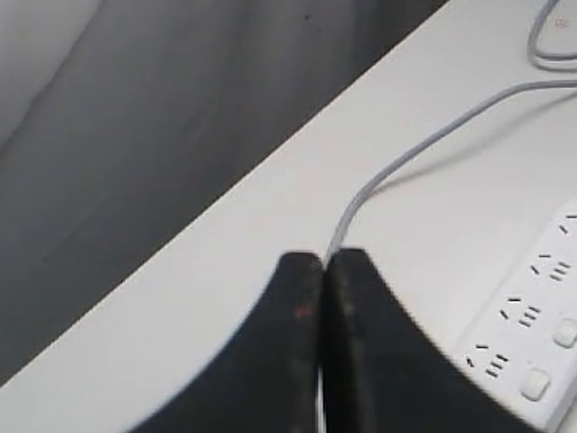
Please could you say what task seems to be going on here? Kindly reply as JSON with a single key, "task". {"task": "gripping or handling a grey cable"}
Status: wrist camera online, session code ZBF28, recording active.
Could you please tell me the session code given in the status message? The session code is ZBF28.
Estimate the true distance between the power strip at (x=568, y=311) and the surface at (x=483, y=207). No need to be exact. 143 millimetres
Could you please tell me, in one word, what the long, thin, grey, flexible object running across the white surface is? Cable
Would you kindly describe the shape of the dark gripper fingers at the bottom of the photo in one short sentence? The fingers are narrow where they meet at the tip and widen towards the bottom of the photo.
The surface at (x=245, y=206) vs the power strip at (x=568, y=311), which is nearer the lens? The power strip at (x=568, y=311)
